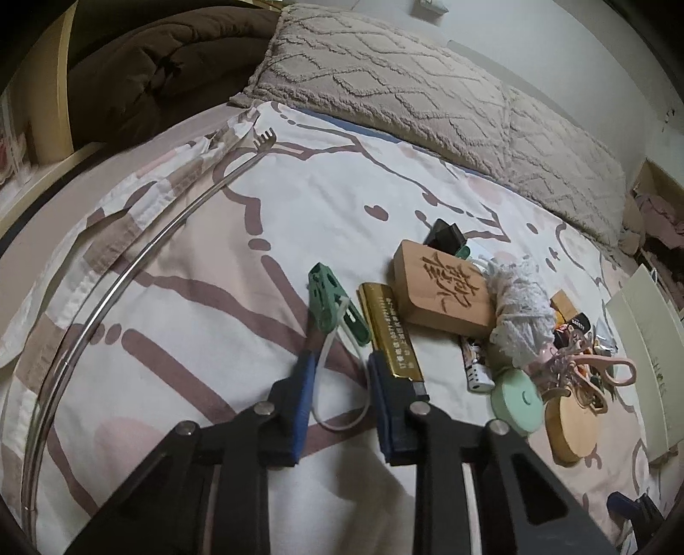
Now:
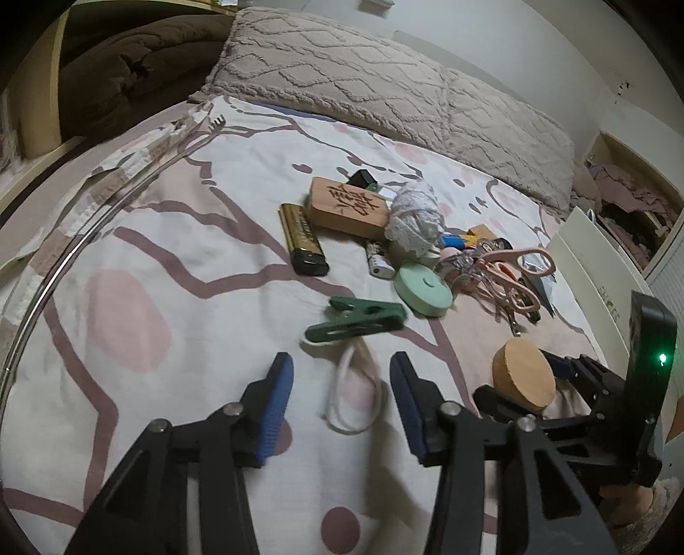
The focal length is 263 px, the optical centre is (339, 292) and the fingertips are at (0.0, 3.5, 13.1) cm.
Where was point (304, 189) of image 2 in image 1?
[385, 251]
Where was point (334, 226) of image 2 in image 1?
[433, 324]
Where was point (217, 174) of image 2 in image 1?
[270, 225]
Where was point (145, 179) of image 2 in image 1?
[168, 226]
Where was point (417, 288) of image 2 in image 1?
[516, 409]
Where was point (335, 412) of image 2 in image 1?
out of view
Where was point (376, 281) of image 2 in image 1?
[473, 398]
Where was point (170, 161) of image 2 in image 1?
[203, 195]
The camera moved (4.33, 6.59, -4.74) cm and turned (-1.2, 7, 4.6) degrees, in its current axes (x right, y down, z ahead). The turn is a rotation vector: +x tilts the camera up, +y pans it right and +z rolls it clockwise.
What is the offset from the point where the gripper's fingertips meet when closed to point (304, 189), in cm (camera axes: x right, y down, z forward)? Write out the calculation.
In image 1: (385, 251)
Lens distortion: too large to triangulate
Depth by eye ≈ 25.1 cm
Right of the camera ≈ -3.6 cm
Down from the camera ≈ -10.5 cm
Offset = (right, down, depth) − fingertips = (-3.6, -10.5, 25.1) − (0.0, 3.5, 13.1) = (-3.6, -14.0, 12.0) cm
If I closed now, would that point be between the fingertips? no
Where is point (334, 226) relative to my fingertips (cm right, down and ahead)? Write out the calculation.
In image 1: (433, 324)
Lens distortion: small
Without the rotation = (433, 324) rotated by (1.2, -7, -4.6) degrees = (400, 311)
Parallax in y = 311 − 226 = 85 px
Pixels from centre = 311 − 292 = 19 px
Depth = (focal length × move down − pixels from centre × move ahead) / parallax = (263 × 6.59 − 19 × (-4.74)) / 85 = (1733.17 − (-90.06)) / 85 = 1823.23 / 85 = 21.4 cm
Right of the camera ≈ -0.4 cm
Down from the camera ≈ -5.6 cm
Offset = (right, down, depth) − fingertips = (-0.4, -5.6, 21.4) − (0.0, 3.5, 13.1) = (-0.4, -9.1, 8.3) cm
If I closed now, would that point be between the fingertips? no
